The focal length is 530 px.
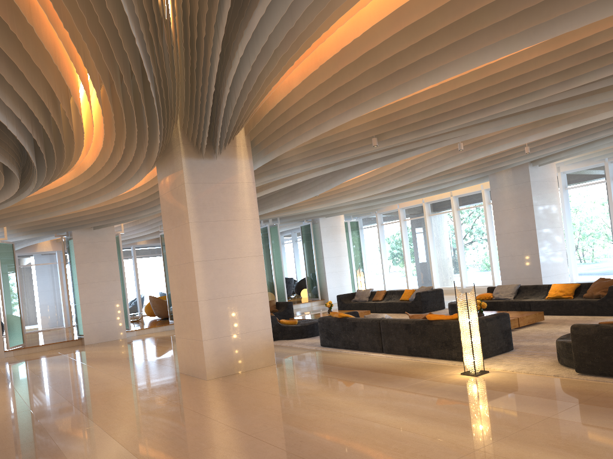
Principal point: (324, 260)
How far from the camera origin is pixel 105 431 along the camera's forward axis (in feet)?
19.7

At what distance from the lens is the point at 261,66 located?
5490 millimetres

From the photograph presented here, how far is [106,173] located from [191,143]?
8.49ft

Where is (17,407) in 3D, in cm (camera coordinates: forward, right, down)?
(790, -457, 220)

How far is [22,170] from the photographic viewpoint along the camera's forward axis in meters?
9.54

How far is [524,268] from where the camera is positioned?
46.0 ft

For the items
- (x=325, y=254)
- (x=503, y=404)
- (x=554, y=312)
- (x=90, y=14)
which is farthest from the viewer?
(x=325, y=254)

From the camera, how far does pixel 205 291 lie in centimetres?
841

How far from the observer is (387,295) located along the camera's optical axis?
16056 mm

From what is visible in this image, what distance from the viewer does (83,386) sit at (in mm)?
9026

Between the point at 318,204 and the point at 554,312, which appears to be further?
the point at 318,204

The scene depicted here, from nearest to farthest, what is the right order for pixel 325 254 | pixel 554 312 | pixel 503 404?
pixel 503 404
pixel 554 312
pixel 325 254

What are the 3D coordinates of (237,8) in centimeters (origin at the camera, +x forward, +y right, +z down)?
(436, -71, -207)

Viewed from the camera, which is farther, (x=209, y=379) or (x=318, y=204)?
(x=318, y=204)

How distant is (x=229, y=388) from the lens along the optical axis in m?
7.56

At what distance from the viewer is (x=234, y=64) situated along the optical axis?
16.3ft

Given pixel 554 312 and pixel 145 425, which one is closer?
pixel 145 425

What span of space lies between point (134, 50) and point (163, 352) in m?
8.37

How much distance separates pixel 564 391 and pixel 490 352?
1995 millimetres

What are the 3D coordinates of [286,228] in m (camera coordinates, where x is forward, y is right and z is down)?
(25.98, -1.88, -1.54)

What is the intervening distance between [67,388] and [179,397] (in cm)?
296

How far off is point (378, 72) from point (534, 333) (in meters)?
5.35

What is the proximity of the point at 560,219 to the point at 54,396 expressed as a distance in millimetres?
12594
